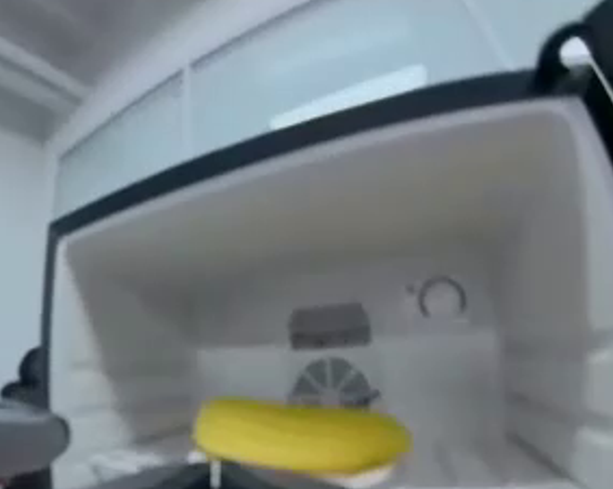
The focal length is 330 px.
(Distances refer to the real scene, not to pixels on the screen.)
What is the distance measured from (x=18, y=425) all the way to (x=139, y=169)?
1364 millimetres

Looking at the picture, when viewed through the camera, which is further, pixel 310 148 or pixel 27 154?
pixel 27 154

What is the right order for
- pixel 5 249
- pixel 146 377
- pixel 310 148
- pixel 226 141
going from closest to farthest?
pixel 310 148
pixel 146 377
pixel 226 141
pixel 5 249

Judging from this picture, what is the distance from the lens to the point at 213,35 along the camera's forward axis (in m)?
1.31

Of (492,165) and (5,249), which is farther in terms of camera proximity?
(5,249)

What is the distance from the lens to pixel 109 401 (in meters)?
0.23

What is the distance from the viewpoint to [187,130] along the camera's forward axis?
47.44 inches

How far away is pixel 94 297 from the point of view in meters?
0.24

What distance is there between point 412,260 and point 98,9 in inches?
100.85

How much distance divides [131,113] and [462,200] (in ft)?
5.32

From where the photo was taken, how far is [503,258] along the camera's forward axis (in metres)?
0.28

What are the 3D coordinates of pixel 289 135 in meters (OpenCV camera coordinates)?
(-0.008, -0.062, 0.189)

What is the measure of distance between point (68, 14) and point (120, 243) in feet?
8.10

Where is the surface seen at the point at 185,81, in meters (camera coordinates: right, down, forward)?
(-0.477, -0.718, 1.298)

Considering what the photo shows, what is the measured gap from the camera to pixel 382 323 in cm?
33.8

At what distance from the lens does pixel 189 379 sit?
35.0cm

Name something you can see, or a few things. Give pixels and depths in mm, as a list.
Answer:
- corn (302, 433): 165 mm

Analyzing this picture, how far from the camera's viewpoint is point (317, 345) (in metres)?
0.35
